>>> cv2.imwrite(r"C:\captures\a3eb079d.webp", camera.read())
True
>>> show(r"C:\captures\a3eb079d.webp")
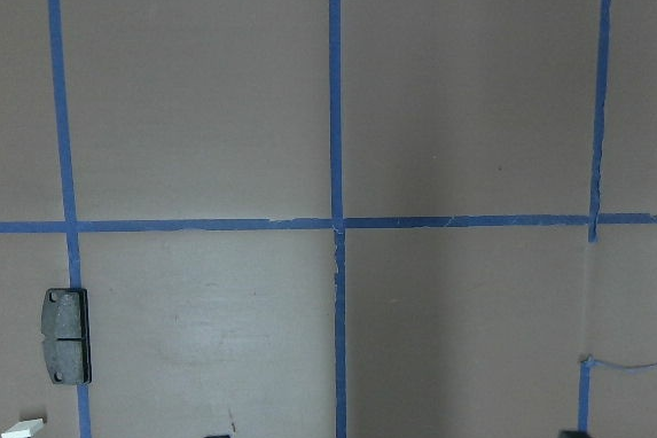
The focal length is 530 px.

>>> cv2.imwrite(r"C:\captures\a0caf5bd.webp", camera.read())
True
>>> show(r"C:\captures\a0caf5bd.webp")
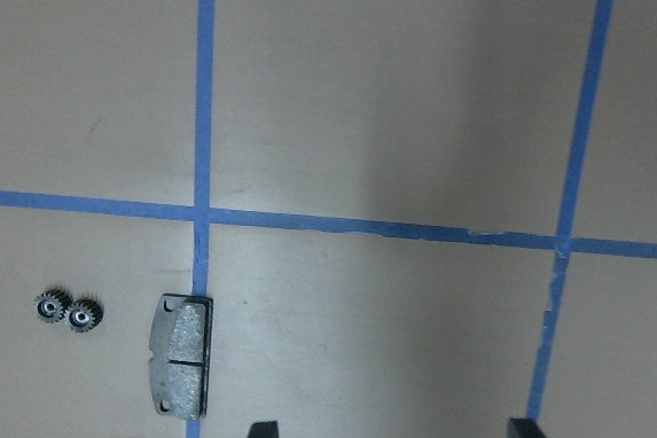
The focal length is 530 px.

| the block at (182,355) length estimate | 0.090 metres. |
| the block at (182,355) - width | 0.042 metres. |
